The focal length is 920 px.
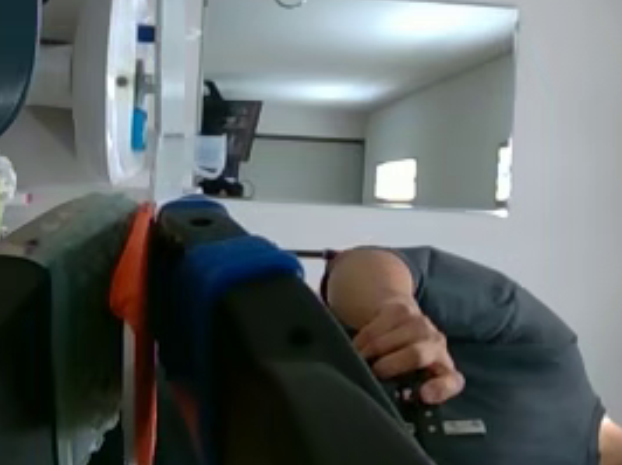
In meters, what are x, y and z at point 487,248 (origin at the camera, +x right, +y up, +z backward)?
(0.509, -0.046, -2.725)

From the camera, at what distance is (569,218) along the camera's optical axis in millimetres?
2738

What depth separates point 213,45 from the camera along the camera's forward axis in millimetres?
2827

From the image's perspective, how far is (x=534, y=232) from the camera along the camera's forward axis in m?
2.732

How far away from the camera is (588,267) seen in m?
2.746

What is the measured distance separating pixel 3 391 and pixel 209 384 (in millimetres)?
23

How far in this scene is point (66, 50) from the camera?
2.347 meters

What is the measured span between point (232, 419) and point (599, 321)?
9.183ft

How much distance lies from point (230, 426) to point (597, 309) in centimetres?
279.1

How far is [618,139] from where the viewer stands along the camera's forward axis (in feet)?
9.000

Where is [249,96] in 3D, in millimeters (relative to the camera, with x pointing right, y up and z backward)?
(-213, 460, -3091)

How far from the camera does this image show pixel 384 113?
3116 millimetres

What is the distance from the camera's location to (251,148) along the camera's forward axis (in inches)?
121.34

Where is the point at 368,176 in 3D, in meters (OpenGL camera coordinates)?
(0.188, 0.191, -3.131)

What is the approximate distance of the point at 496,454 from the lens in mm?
1128

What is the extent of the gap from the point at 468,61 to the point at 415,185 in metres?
0.461
